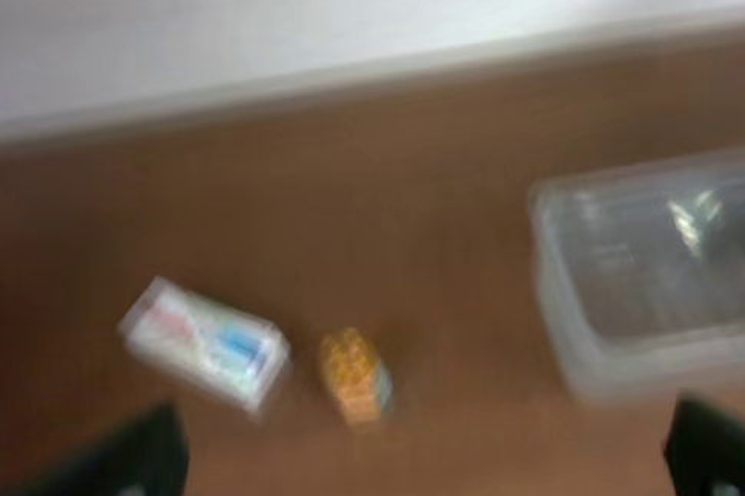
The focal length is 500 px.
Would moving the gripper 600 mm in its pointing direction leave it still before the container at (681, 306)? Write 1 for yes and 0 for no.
0
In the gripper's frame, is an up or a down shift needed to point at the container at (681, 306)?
down
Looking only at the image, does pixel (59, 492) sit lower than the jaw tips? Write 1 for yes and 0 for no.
1
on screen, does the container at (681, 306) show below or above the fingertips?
above
